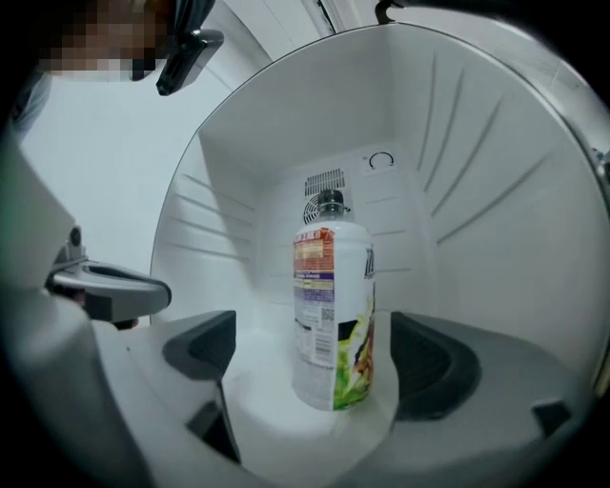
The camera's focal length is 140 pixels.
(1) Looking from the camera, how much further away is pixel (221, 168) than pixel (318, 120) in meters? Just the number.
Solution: 0.049
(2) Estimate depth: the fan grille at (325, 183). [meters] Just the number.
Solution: 0.295
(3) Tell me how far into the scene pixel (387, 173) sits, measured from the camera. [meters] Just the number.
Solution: 0.237
